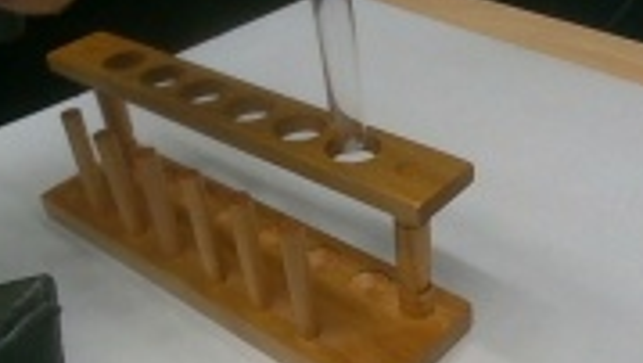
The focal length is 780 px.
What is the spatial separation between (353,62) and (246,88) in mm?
82

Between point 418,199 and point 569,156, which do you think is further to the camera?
point 569,156

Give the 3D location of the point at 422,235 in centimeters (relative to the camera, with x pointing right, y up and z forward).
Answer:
(3.9, -2.1, 30.2)

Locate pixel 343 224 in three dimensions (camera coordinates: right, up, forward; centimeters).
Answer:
(1.2, -2.3, 41.4)

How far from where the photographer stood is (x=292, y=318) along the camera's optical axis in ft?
1.102

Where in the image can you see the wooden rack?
(260, 217)

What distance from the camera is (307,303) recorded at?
0.312 meters

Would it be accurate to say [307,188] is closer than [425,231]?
No

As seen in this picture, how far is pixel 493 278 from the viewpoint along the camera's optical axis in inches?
14.33

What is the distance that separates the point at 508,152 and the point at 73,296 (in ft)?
0.823

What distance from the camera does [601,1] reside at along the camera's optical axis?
1.572 m

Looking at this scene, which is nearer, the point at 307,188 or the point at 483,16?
the point at 307,188

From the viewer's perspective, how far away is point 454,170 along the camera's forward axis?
0.290 meters

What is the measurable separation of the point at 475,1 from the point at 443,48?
0.484 feet

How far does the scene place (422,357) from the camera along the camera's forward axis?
0.310 meters

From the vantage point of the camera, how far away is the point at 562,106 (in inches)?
19.34

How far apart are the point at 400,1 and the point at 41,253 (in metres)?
0.419

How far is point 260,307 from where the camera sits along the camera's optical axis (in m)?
0.340
